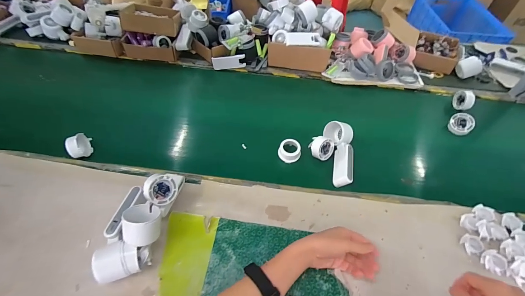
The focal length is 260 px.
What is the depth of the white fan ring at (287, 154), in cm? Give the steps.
Endpoints: (289, 138), (289, 163)
Actual size ≈ 6.1 cm
Size in the image = 163 - 138 = 25 px
Depth = focal length · actual size / size in the image = 260 · 6.1 / 25 = 63.4 cm
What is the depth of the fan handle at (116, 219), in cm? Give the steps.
Endpoints: (136, 186), (109, 242)
Actual size ≈ 11.4 cm
Size in the image = √((136 - 109)² + (242 - 186)²) = 62 px
Depth = focal length · actual size / size in the image = 260 · 11.4 / 62 = 47.8 cm
